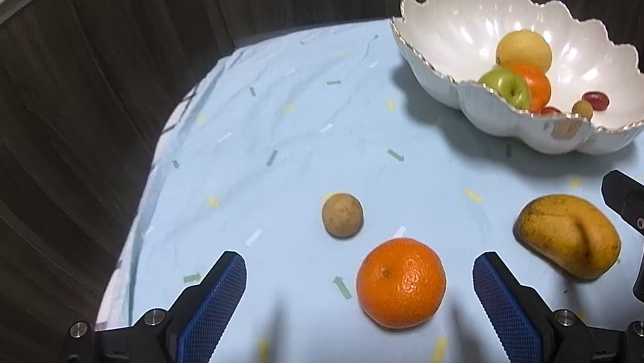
Operator: Moving the white scalloped bowl at column 492, row 120 away from the photo's centre by pulling: which side is the puller on, left or right?
Robot: Right.
Operator: Sliding the mango at column 568, row 237 straight sideways out of the frame, which way is the shorter trip, left or right?
Robot: Right.
Operator: Suppose this picture is shown in an ordinary, unmirrored preview. Does the mango at column 568, row 237 appear on the right or left side of the small brown fruit at column 342, row 213?
Robot: Right.
